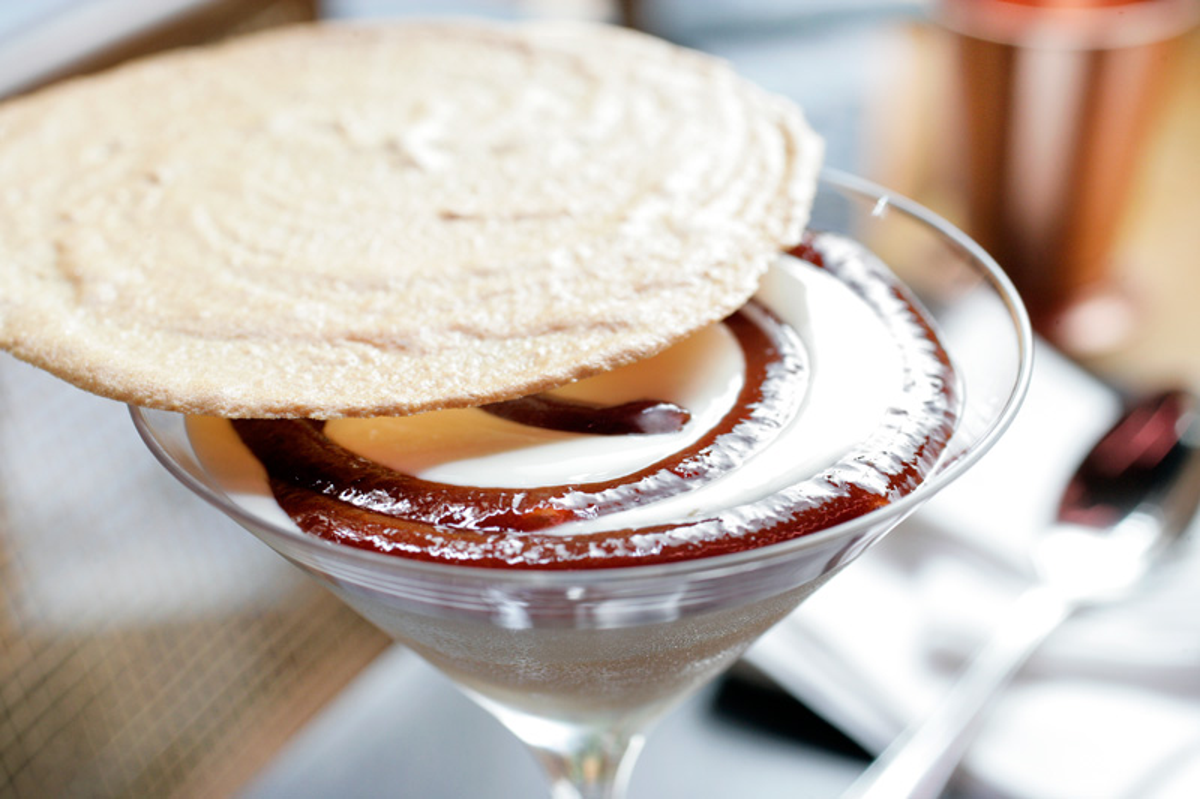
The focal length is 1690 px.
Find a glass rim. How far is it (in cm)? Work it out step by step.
Pixel: (690, 564)
Endpoints: (233, 519), (1028, 362)
Span in the image = √((1028 − 233)² + (519 − 362)²) = 810 px
Real span ≈ 9.5 cm
Depth = focal length × real span ÷ span in the image = 1690 × 9.5 ÷ 810 = 19.8 cm
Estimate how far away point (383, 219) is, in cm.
23.4
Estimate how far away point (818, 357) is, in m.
0.229
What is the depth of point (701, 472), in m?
0.207
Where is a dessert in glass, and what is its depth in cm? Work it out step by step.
Pixel: (663, 523)
Endpoints: (348, 598), (1023, 344)
Span in the image = √((1023 − 348)² + (598 − 344)²) = 721 px
Real span ≈ 9.2 cm
Depth = focal length × real span ÷ span in the image = 1690 × 9.2 ÷ 721 = 21.6 cm
